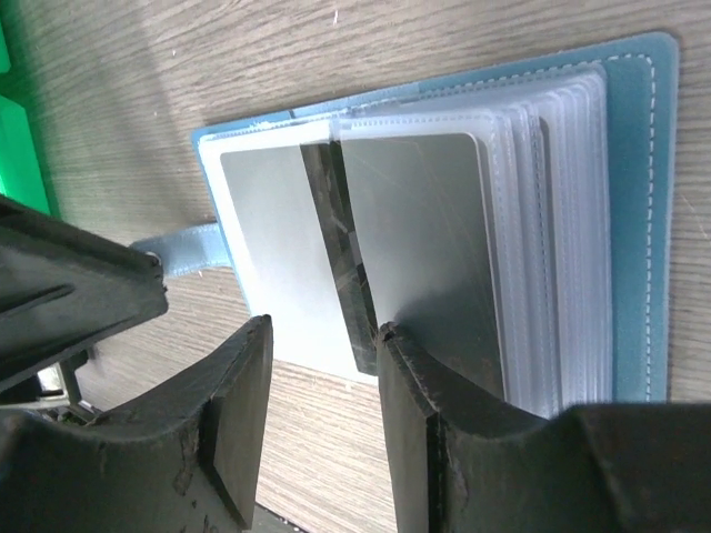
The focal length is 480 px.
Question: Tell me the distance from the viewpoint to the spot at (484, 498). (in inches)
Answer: About 2.2 in.

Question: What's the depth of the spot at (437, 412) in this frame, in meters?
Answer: About 0.078 m.

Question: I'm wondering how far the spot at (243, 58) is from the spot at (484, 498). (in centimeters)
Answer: About 15.8 cm.

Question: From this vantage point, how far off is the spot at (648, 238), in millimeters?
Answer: About 111 mm.

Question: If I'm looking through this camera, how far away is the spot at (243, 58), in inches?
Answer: About 6.5 in.

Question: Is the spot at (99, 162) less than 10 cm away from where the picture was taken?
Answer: No.

